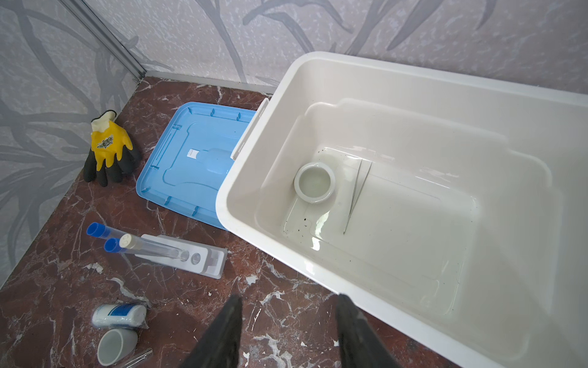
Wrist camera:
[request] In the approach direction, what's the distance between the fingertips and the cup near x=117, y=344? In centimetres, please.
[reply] approx. 13.2cm
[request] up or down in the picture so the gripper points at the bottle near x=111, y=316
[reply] down
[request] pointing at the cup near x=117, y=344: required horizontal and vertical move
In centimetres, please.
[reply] left: 27.1cm, down: 27.8cm
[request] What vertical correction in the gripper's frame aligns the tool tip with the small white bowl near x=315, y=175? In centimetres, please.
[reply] down: 6.7cm
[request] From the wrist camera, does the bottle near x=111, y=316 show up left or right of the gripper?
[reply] left
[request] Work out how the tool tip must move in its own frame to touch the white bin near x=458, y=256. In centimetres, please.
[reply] right: 25.4cm, down: 13.4cm, forward: 16.2cm
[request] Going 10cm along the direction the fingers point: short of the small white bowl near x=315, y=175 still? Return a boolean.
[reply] true
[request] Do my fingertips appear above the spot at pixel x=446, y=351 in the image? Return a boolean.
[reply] true
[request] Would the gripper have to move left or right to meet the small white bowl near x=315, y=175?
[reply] right
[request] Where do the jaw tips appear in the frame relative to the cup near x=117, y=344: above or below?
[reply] above
